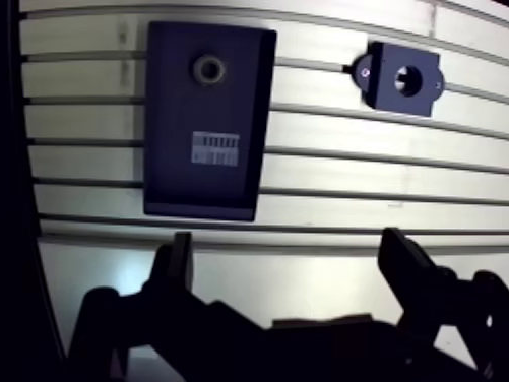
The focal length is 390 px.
Does dragging the dark housing leftward take it away from the middle of the image?

no

Would it be a mistake to say the dark rectangular tray seen at [201, 188] is smaller than the bearing?

yes

Should I tell a person facing the camera to turn to their right from the dark housing to find the bearing?

yes

If only a small patch of counter is free, is the dark rectangular tray seen at [201, 188] the worse one to put there rather than the bearing?

yes

